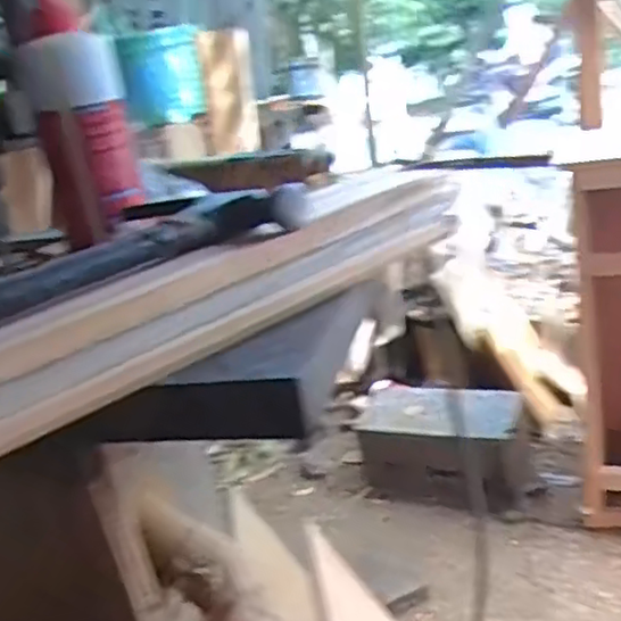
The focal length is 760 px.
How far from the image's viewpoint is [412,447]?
1.851 metres

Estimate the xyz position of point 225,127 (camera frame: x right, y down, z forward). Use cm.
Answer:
(-25.1, -54.0, 224.4)

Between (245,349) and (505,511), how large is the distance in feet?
4.706

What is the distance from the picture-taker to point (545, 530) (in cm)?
166.4

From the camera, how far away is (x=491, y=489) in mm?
1761

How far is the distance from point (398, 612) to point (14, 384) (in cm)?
125.2

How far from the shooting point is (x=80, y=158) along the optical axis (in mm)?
508

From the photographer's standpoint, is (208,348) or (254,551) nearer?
(208,348)

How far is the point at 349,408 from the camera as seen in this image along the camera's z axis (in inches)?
90.56

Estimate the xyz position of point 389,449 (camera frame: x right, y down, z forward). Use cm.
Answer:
(19.1, 33.7, 185.9)

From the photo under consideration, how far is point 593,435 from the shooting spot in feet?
5.168

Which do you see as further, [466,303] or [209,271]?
[466,303]

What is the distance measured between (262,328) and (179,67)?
225.7cm

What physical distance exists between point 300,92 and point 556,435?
1.269 metres

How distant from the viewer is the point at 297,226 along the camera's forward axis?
46.0cm

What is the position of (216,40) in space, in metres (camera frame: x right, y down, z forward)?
(-0.272, -0.782, 2.194)

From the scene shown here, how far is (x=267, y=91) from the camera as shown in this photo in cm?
277.8

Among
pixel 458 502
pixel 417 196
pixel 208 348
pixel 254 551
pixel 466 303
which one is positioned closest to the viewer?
pixel 208 348

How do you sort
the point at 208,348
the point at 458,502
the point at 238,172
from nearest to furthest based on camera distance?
the point at 208,348
the point at 238,172
the point at 458,502

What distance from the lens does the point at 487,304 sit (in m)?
2.229

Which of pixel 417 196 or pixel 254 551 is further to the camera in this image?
pixel 254 551

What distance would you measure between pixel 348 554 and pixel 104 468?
132.1cm

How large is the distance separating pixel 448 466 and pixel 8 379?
1.592m
